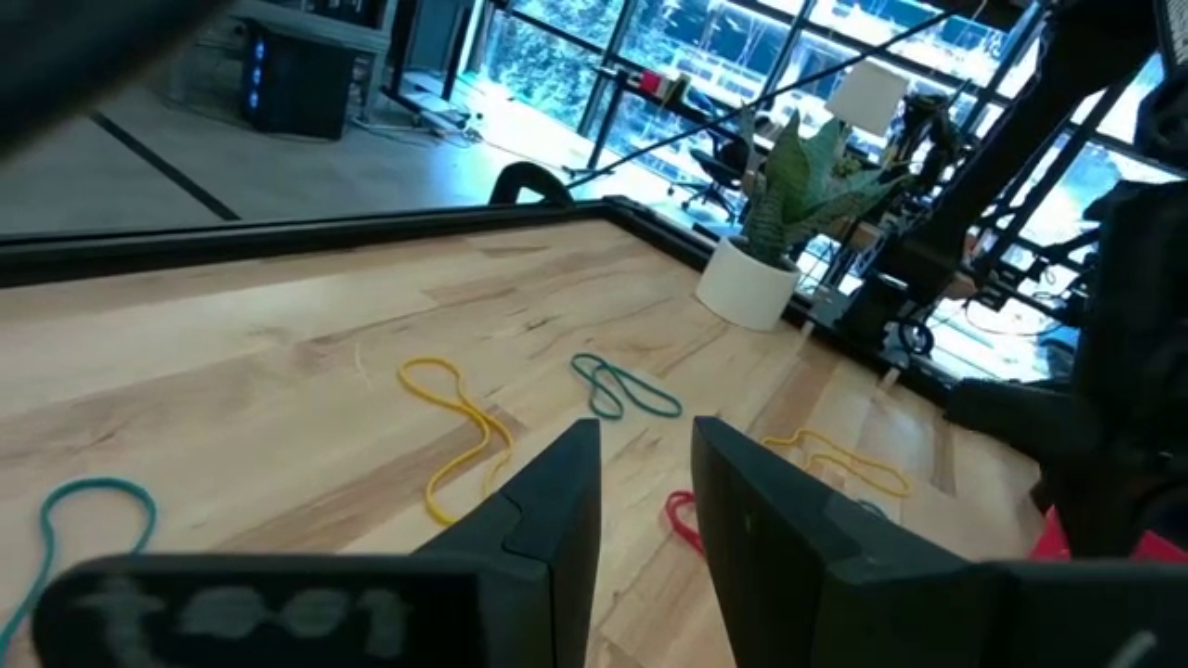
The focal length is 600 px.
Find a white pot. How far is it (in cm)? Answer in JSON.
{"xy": [745, 288], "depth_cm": 64.5}
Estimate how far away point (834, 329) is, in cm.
70.9
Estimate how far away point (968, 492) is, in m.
0.513
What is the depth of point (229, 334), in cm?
33.1
